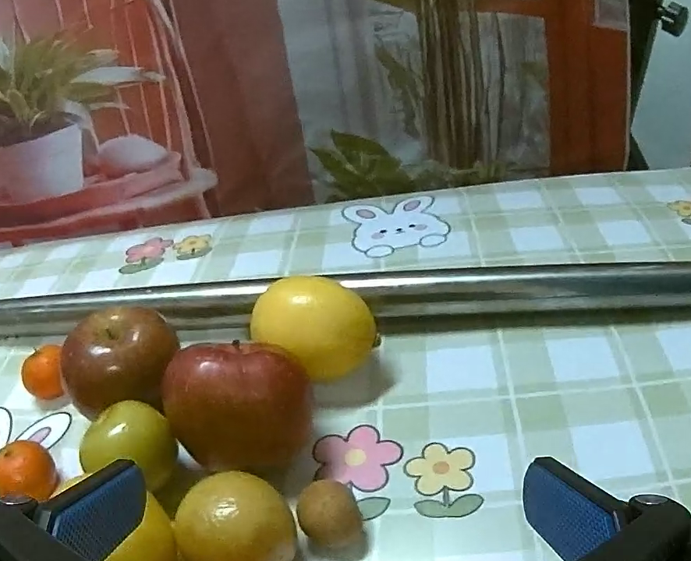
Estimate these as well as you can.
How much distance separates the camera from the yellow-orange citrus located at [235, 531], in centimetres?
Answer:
about 19.0 cm
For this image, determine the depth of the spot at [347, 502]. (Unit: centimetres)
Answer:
about 21.9 cm
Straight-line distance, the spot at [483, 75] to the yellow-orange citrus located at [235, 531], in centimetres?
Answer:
about 55.7 cm
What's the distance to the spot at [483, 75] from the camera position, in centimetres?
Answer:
about 60.7 cm
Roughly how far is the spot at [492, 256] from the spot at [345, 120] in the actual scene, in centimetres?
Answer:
about 32.6 cm
